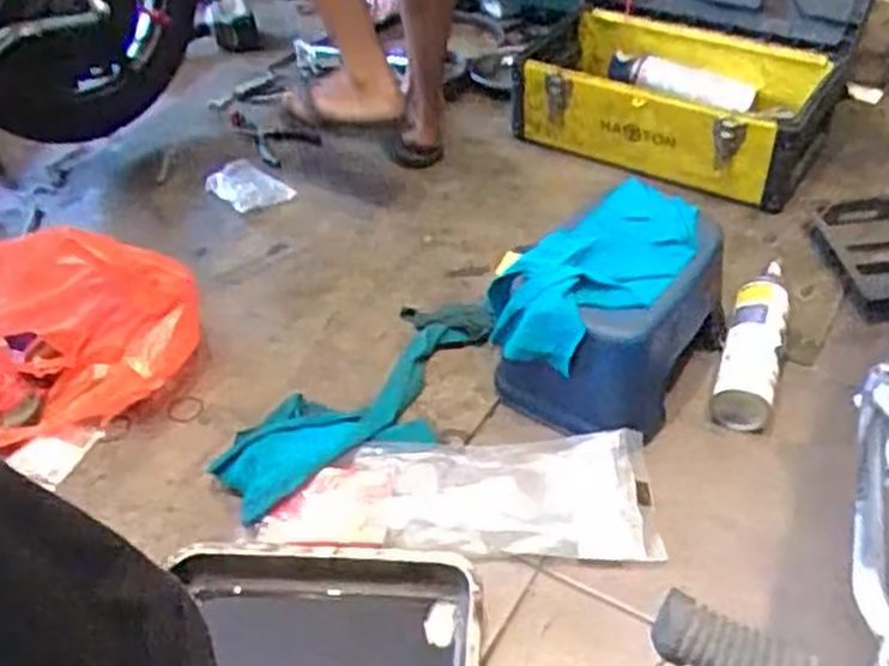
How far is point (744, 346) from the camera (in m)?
1.053
